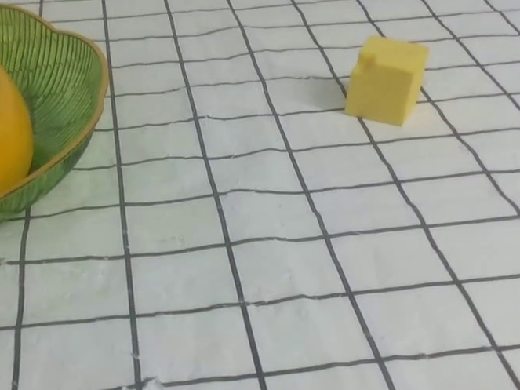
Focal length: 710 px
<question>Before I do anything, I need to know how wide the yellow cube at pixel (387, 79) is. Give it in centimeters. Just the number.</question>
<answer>4.1</answer>
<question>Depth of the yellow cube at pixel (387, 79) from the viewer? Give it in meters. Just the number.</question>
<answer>0.400</answer>
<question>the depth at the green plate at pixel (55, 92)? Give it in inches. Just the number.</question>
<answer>17.0</answer>
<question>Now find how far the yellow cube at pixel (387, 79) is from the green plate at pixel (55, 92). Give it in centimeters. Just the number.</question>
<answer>19.5</answer>
